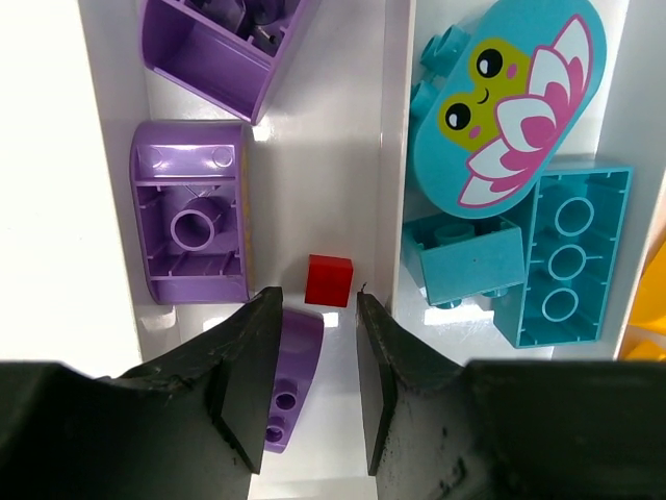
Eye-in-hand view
I want to know how far the purple brick at 290,375 is from the divider at 389,156.
A. 8.5 centimeters B. 4.9 centimeters C. 2.8 centimeters D. 1.6 centimeters
A.
What depth does the camera see the spot at 505,124 at?
A. 11.1 centimeters B. 3.7 centimeters C. 7.7 centimeters D. 5.4 centimeters
A.
How far does the camera sit from the divider at 389,156?
A. 41.2 centimeters B. 7.1 centimeters C. 12.7 centimeters D. 22.9 centimeters
C.
How far from the spot at 247,281 is the tiny red brick at 330,280?
A. 4.9 centimeters B. 3.2 centimeters
B.
Now find how far the spot at 595,110 is from the spot at 256,129.
A. 8.4 centimeters B. 11.8 centimeters
B.
Quick one: the purple brick at 290,375 nearer the lens than the spot at 563,36?
A. Yes B. No
B.
What distance separates the tiny red brick at 330,280 from the camera?
A. 21.2 centimeters B. 15.1 centimeters C. 29.8 centimeters D. 10.7 centimeters
B.
